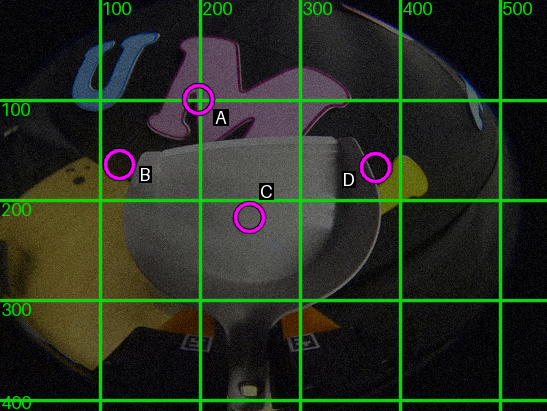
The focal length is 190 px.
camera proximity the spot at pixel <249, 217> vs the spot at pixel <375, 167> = the spot at pixel <249, 217>
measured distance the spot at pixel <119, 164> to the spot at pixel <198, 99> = 39.6 cm
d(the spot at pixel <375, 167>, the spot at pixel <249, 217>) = 30.2 cm
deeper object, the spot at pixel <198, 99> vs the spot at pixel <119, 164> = the spot at pixel <119, 164>
